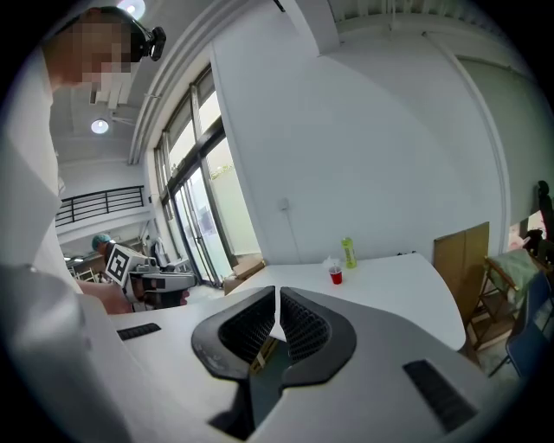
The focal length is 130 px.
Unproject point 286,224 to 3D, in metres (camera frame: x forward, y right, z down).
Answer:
(1.058, 0.068, 0.017)

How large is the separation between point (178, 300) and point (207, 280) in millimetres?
2893

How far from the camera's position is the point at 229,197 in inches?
69.57

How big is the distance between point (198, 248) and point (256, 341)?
9.439ft

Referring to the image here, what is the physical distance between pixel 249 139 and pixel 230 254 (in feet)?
5.217

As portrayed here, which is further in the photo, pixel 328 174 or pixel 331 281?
pixel 328 174

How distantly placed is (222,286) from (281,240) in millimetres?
1927

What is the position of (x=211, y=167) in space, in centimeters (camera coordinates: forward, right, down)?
(188.1, -107.3, -88.5)

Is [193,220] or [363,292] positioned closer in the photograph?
[363,292]

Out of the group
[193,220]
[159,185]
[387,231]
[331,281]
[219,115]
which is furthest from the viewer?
[159,185]

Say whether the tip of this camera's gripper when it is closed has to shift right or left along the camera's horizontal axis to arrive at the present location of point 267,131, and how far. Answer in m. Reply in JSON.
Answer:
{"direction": "left", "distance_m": 0.090}

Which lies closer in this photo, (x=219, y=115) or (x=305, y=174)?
(x=305, y=174)

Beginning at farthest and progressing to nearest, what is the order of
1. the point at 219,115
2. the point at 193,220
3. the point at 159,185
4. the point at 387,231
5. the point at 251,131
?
the point at 159,185 > the point at 193,220 > the point at 219,115 > the point at 251,131 > the point at 387,231

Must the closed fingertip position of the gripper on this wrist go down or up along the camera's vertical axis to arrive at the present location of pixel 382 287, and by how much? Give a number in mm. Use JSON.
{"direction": "down", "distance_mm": 232}

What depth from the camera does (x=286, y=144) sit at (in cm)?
92.3

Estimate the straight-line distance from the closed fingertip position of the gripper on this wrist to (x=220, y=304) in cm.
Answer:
4.6

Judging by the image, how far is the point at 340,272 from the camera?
59.1cm

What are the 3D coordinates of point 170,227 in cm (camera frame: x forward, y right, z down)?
(308.3, -302.5, 15.4)

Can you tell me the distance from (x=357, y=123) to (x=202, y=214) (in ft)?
8.111

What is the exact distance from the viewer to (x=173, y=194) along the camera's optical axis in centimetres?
267.8

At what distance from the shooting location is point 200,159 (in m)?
1.832

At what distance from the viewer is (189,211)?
7.745 ft

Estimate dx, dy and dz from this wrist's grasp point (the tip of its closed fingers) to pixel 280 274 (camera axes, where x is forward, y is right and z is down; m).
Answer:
(0.820, 0.017, 0.332)

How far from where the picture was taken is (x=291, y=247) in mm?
1080

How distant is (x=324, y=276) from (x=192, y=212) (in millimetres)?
2568

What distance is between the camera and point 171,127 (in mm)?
2483

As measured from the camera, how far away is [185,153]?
2190 mm
